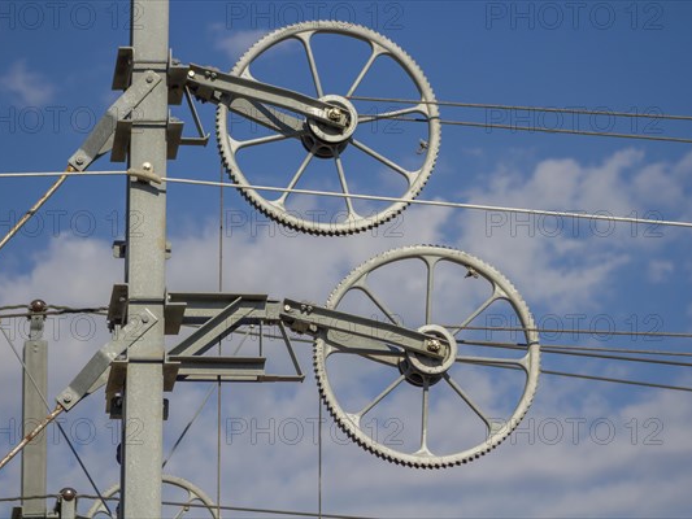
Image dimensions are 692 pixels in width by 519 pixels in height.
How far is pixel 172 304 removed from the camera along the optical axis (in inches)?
544

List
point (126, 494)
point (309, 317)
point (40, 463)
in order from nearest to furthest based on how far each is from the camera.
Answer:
point (126, 494), point (309, 317), point (40, 463)

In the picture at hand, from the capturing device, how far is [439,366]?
17137mm

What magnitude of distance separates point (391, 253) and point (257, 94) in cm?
277

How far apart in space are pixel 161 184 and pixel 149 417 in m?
1.92

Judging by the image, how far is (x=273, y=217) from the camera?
1614 centimetres

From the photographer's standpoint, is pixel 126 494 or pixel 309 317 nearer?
pixel 126 494

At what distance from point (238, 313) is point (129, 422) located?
1.92 m

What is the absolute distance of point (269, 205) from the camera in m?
16.2

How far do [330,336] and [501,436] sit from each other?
2.14 metres

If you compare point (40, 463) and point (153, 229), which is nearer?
point (153, 229)

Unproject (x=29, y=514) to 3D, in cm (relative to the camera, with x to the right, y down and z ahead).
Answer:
(-376, 303, 2036)

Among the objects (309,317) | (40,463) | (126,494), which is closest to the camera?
(126,494)

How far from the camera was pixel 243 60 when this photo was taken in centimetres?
1718

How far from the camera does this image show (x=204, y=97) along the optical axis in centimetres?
1543

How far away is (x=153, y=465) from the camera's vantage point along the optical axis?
1343cm

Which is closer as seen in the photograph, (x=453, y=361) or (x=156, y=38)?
(x=156, y=38)

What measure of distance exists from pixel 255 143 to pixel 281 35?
4.32 feet

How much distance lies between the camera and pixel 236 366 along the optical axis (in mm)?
14488

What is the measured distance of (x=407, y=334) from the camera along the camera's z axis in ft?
55.5

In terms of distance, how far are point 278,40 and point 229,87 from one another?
2098 mm

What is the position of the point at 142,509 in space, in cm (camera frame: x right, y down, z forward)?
(-158, 193, 1324)

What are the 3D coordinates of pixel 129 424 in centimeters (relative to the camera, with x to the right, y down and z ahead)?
(-170, 130, 1343)
